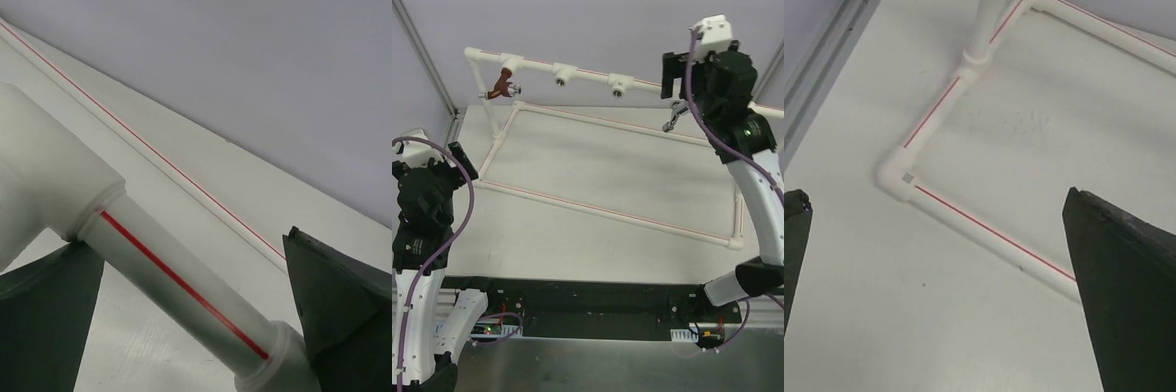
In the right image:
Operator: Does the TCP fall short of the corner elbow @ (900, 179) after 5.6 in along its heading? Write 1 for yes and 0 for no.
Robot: 1
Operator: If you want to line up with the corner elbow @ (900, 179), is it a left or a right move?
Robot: Left
